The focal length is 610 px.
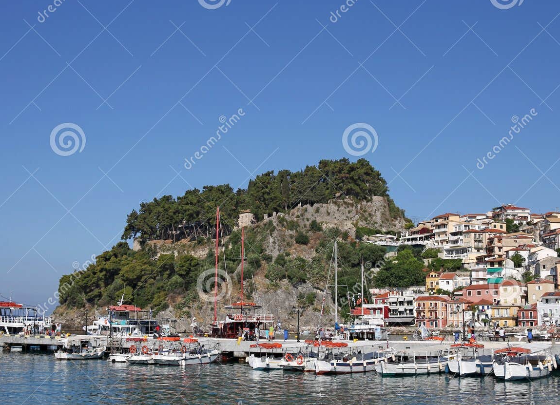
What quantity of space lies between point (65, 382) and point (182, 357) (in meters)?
12.2

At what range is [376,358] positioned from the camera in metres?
47.6

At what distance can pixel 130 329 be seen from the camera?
250 ft

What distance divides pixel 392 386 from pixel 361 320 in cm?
3705

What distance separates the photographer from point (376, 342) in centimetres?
5532

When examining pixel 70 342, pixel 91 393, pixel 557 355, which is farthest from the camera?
pixel 70 342

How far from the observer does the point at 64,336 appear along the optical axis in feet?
247

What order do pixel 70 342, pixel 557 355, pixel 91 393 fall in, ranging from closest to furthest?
pixel 91 393
pixel 557 355
pixel 70 342

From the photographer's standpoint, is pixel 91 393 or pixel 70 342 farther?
pixel 70 342

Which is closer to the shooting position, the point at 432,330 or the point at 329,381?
the point at 329,381

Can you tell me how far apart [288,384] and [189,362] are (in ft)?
50.0

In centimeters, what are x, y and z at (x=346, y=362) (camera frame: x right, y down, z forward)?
(506, 1225, 4625)

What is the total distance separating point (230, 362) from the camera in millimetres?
55697

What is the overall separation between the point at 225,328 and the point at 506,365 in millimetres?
32932

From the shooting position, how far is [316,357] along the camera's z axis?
4837 cm

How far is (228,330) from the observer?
215 feet

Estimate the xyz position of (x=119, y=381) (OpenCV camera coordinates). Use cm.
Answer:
(-1137, 1270, 4303)

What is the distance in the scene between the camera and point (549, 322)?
7523 cm

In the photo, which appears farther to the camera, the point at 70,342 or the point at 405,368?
the point at 70,342

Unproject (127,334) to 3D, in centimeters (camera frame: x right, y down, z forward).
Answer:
(-1832, 1584, 7328)

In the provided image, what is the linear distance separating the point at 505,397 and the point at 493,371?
23.9ft

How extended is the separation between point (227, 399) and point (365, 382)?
37.2ft

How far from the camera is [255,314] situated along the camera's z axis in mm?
75720
